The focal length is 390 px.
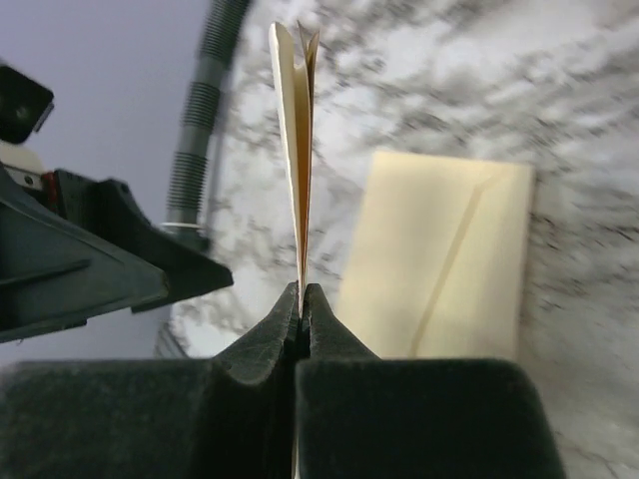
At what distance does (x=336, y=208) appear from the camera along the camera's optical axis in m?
0.316

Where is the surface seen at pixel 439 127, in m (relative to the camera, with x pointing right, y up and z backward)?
(0.072, 0.071, -0.241)

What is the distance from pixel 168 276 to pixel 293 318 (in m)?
0.191

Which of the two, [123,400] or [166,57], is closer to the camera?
[123,400]

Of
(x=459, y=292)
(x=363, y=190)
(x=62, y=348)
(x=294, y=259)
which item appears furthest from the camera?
(x=62, y=348)

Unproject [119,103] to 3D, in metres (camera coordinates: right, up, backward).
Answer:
(-0.322, 0.220, -0.614)

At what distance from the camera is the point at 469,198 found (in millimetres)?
217

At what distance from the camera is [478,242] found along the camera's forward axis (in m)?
0.209

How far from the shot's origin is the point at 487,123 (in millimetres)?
214

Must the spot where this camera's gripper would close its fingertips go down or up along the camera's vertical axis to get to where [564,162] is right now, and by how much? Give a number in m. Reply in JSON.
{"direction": "up", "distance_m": 0.056}

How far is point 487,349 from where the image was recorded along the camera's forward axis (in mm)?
198

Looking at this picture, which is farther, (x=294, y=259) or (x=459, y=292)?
(x=294, y=259)

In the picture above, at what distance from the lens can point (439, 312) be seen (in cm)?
22.4

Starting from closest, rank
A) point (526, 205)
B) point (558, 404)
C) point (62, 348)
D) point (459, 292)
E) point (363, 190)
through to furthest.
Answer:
1. point (558, 404)
2. point (526, 205)
3. point (459, 292)
4. point (363, 190)
5. point (62, 348)

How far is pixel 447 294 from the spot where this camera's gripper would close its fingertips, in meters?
0.106

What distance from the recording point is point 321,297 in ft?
0.424

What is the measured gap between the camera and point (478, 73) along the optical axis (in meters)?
0.222

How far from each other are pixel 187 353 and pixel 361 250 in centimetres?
40.0

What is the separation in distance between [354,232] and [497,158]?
0.386 ft

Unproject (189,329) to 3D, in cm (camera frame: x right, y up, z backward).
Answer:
(-19.7, -13.0, -57.8)

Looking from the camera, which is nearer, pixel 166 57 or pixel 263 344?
pixel 263 344

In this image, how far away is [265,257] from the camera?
408mm

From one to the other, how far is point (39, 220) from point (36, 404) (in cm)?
17.5

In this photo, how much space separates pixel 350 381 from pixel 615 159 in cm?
18.3

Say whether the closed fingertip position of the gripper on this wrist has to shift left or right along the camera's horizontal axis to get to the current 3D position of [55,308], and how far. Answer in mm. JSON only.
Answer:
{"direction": "left", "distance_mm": 112}

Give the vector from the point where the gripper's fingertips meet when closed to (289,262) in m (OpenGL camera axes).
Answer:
(-0.026, 0.000, -0.218)

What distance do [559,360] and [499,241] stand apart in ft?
0.202
